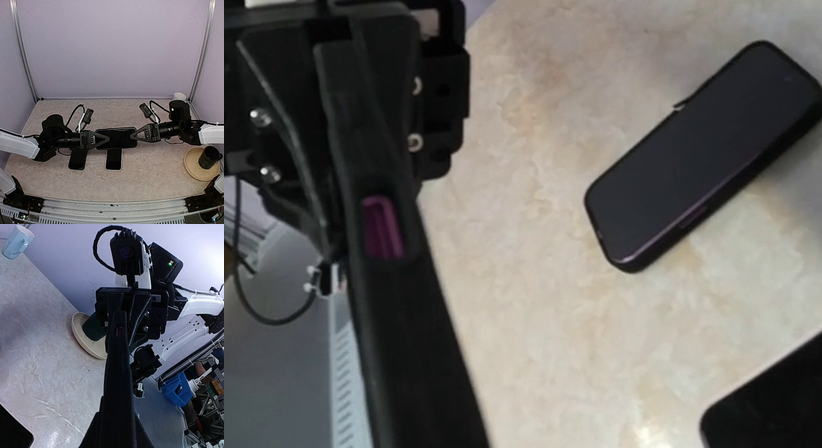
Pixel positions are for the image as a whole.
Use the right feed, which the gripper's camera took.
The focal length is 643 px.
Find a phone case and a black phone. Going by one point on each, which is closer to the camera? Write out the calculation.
Phone case: at (401, 303), depth ≈ 8.6 cm
Black phone: at (702, 157), depth ≈ 34.3 cm
Depths: 8.6 < 34.3
Answer: phone case
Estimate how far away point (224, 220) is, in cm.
86.2
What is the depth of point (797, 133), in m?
0.30
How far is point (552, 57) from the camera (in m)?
0.55
